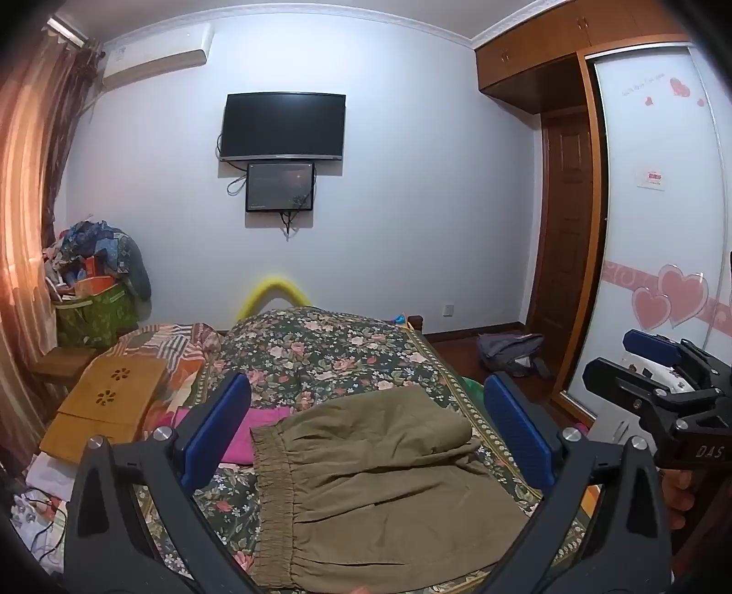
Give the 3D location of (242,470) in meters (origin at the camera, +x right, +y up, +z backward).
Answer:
(-0.221, -0.310, -0.388)

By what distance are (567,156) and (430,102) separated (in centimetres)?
118.9

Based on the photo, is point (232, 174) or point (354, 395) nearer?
point (354, 395)

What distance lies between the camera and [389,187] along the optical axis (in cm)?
170.3

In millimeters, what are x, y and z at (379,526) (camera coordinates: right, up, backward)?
(15, -281, -254)

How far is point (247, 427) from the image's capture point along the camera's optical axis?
48.8 centimetres

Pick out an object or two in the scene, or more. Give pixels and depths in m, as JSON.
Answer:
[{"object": "smaller screen", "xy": [280, 186], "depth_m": 1.447}, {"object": "bed", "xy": [330, 347], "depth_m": 0.838}]

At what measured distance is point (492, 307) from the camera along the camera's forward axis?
7.372 feet

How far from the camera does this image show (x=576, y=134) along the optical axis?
1.47 metres

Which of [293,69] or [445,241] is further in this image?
[445,241]

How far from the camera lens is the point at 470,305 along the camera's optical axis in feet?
7.10

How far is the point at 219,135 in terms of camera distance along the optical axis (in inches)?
51.52

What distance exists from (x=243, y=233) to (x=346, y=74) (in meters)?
1.22

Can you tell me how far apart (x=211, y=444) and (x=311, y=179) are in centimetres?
160.4

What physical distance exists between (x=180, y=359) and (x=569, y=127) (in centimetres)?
289.5

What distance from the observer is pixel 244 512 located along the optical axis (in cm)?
30.2

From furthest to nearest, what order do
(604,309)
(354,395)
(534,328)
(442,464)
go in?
(534,328), (604,309), (354,395), (442,464)

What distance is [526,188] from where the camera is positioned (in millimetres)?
2027
